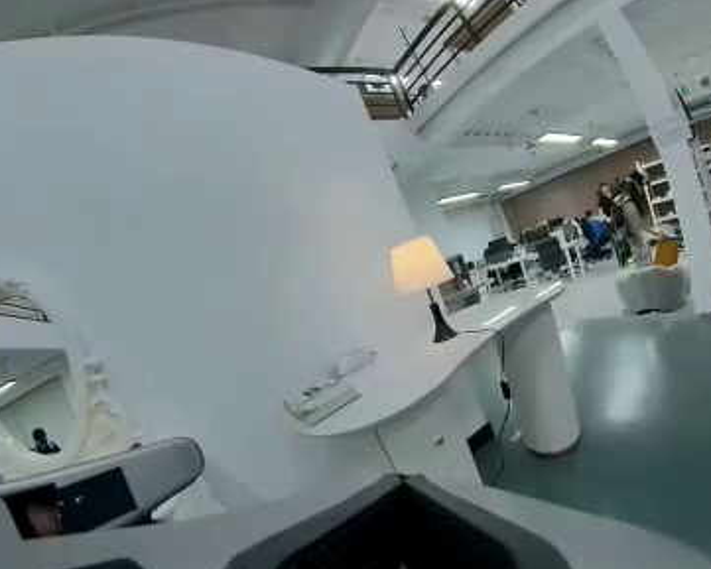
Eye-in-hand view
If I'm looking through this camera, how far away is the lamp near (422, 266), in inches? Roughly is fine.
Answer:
around 38 inches
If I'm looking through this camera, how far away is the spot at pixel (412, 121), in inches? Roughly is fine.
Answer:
around 138 inches
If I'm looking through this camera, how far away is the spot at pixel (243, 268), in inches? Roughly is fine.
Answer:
around 45 inches
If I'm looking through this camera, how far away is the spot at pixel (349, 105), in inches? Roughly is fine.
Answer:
around 57 inches
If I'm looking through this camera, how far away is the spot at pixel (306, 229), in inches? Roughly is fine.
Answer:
around 49 inches
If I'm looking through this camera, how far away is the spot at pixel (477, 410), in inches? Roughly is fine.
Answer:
around 56 inches
